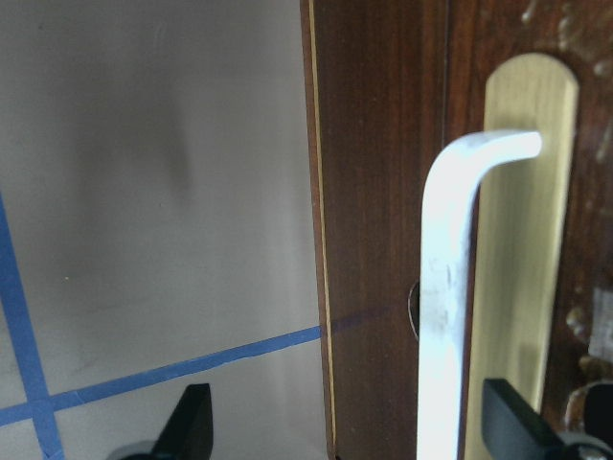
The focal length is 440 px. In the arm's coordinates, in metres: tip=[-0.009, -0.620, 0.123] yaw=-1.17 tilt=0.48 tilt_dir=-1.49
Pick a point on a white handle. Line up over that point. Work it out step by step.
White handle: pixel (445, 317)
Going straight down, the gripper lands at: (238, 280)
Error right in the image ≈ 0.018 m
Error up in the image ≈ 0.038 m (as if seen from straight overhead; perspective puts the point's pixel below the landing spot)
Image right, in the arm's axes = (cos(yaw), sin(yaw)) = (cos(-1.17), sin(-1.17)) = (0.390, -0.921)
Image up, in the arm's axes = (-sin(yaw), cos(yaw)) = (0.921, 0.390)
Move = error right × image right + error up × image up = 0.018 × (0.390, -0.921) + 0.038 × (0.921, 0.390) = (0.042, -0.002) m
Target = tip + move = (-0.009, -0.620) + (0.042, -0.002) = (0.033, -0.622) m
Length of the move = √(0.042² + (-0.002)²) = 0.042 m
Lined up already (within 0.02 m)? 0.042 ≥ 0.02, so no
